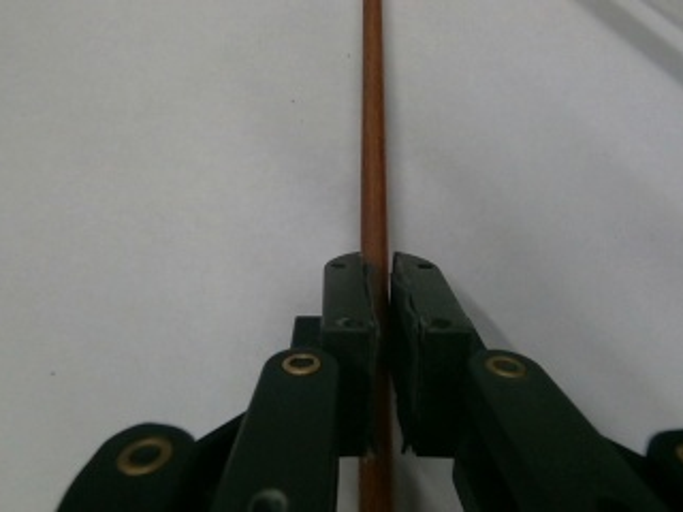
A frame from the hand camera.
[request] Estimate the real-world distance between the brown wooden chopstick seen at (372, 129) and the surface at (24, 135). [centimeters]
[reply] Best guess: 10.3 centimeters.
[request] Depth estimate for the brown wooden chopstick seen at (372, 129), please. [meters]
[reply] That's 0.128 meters.
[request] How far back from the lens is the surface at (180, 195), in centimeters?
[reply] I'd estimate 12.6 centimeters.
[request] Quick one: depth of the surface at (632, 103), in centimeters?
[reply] Estimated at 13.0 centimeters.
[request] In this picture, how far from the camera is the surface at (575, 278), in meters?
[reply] Around 0.114 meters.
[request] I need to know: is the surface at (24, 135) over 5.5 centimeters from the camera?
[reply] yes
